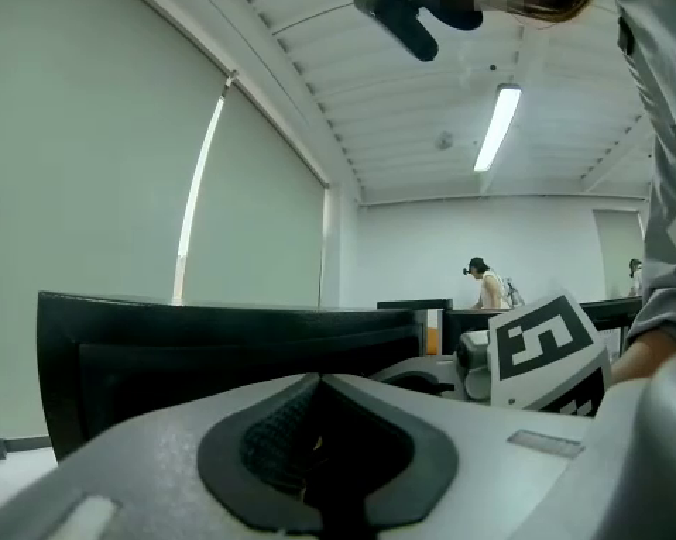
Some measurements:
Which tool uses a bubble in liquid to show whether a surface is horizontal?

A spirit level

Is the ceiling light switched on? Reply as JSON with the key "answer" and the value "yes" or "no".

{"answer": "yes"}

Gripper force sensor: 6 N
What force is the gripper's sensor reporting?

6 N

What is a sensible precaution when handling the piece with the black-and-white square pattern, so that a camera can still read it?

Keep the pattern clean and uncovered.

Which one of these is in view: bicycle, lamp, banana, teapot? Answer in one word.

Lamp

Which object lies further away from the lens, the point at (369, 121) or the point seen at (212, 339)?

The point at (369, 121)

